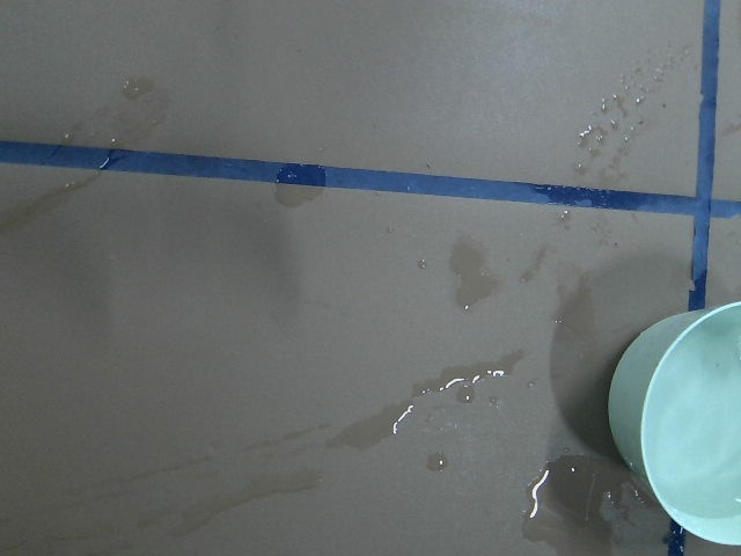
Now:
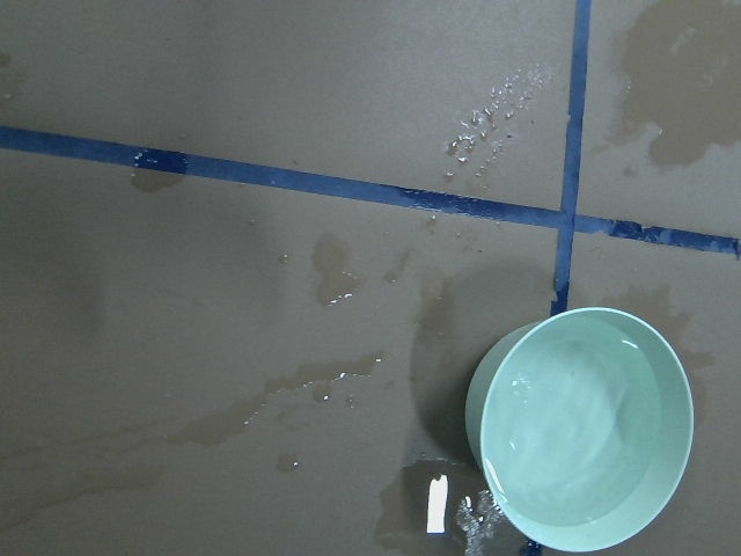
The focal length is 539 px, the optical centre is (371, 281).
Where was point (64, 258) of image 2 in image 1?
[219, 277]
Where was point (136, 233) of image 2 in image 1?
[283, 248]
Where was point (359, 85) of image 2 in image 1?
[487, 82]
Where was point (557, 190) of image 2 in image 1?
[691, 175]
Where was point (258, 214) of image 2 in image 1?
[396, 221]
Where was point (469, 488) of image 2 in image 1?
[611, 480]
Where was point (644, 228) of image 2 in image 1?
out of view
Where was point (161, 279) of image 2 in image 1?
[309, 291]
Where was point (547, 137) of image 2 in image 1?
[679, 119]
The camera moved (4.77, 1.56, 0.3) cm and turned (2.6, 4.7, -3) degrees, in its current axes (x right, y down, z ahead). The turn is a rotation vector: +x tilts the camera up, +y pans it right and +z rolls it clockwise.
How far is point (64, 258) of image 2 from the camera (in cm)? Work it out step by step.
In image 1: (219, 277)
Lens distortion: small
With the camera's turn undone = (219, 277) rotated by (-2.6, -4.7, 3) degrees = (170, 292)
Disparity in x = 170 − 64 = 106 px
Pixels from centre = 170 − 371 = -201 px
Depth = (focal length × move right − pixels from centre × move ahead) / disparity = (539 × 4.77 − (-201) × 0.3) / 106 = (2571.03 − (-60.3)) / 106 = 2631.33 / 106 = 24.8 cm
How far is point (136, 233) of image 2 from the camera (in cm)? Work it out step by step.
In image 1: (283, 248)
Lens distortion: small
With the camera's turn undone = (283, 248) rotated by (-2.6, -4.7, 3) degrees = (238, 266)
Disparity in x = 238 − 136 = 102 px
Pixels from centre = 238 − 371 = -133 px
Depth = (focal length × move right − pixels from centre × move ahead) / disparity = (539 × 4.77 − (-133) × 0.3) / 102 = (2571.03 − (-39.9)) / 102 = 2610.93 / 102 = 25.6 cm
